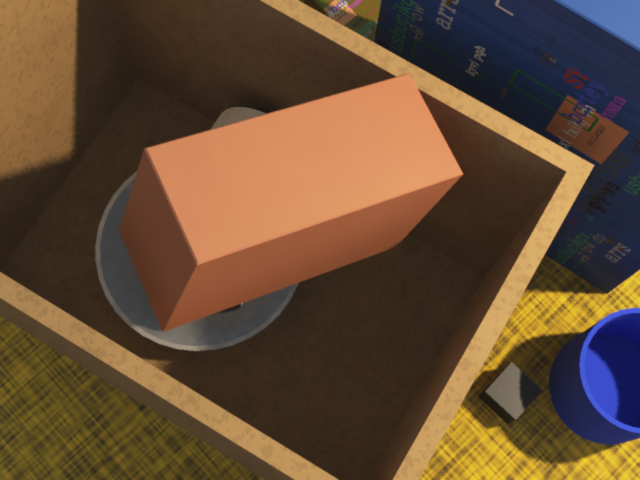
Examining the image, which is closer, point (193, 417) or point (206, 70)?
point (193, 417)

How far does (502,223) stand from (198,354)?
22.1 centimetres

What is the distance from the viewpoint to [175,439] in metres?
0.68

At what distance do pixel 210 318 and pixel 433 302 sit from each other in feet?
0.49

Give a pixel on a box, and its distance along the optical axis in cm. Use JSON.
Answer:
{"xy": [282, 197], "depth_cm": 46.4}

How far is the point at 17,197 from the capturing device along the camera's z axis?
66.1cm

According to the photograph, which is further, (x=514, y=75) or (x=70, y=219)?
(x=70, y=219)

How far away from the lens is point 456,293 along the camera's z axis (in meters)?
0.71

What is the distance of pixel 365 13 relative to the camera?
0.68m

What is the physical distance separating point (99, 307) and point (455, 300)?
0.24 meters

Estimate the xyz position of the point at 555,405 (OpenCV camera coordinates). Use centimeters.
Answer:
(15.4, 10.9, 68.7)

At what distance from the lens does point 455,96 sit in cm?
51.0

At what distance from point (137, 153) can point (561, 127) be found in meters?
0.31

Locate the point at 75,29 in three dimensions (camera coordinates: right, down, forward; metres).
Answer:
(-0.142, -0.122, 0.608)

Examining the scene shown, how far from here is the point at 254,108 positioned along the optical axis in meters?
0.63

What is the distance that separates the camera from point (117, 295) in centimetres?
67.5

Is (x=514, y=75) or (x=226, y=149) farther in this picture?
(x=514, y=75)

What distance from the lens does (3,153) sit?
60.9cm
